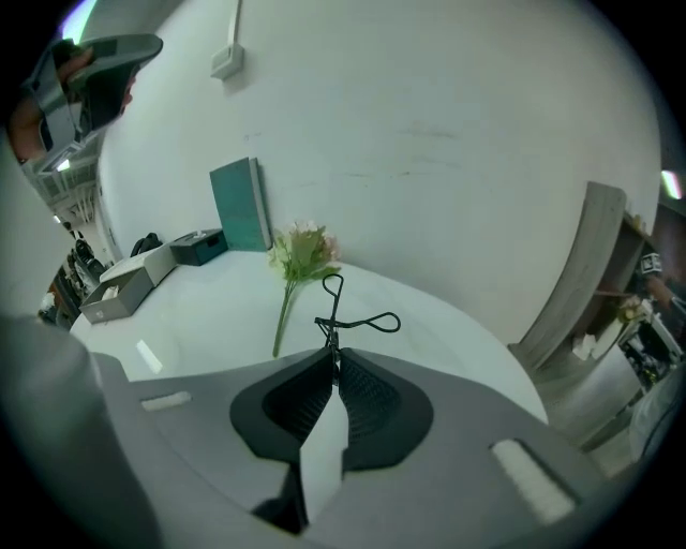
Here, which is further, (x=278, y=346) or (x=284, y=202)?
(x=284, y=202)

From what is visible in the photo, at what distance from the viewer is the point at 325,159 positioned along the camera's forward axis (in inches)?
12.39

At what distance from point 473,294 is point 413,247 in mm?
233

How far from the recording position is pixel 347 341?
0.19 metres

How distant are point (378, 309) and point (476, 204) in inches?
12.48

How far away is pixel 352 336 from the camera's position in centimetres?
19.4

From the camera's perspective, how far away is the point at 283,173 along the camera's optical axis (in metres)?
0.35

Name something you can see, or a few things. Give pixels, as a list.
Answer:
- eyelash curler (333, 323)

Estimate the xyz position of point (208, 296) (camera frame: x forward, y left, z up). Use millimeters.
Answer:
(267, 263, -52)

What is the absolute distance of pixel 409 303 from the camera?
234 mm

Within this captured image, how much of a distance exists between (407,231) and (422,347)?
260 mm

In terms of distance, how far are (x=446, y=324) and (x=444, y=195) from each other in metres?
0.26

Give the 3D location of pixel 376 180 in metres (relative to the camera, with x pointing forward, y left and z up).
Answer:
(0.314, -0.075, 0.189)

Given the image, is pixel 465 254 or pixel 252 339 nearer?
pixel 252 339

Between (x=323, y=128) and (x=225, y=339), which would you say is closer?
(x=225, y=339)

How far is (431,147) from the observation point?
0.829ft

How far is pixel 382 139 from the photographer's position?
10.63 inches

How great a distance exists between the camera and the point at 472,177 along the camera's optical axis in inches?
10.10
